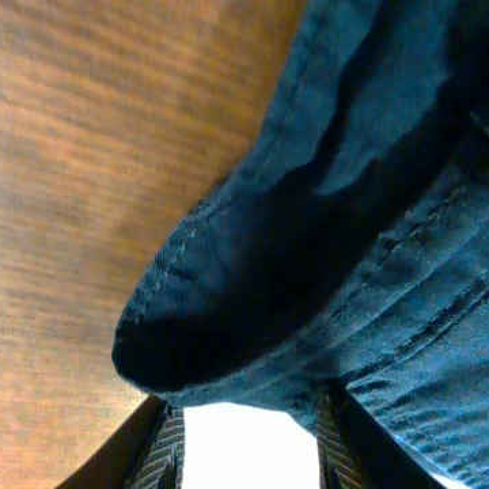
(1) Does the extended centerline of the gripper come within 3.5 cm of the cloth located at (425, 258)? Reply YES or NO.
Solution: NO
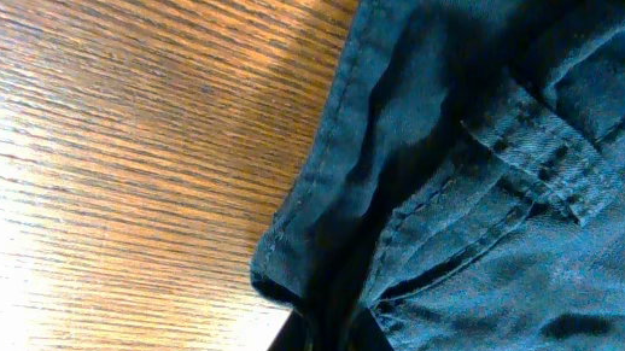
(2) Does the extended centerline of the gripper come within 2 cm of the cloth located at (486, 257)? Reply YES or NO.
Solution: NO
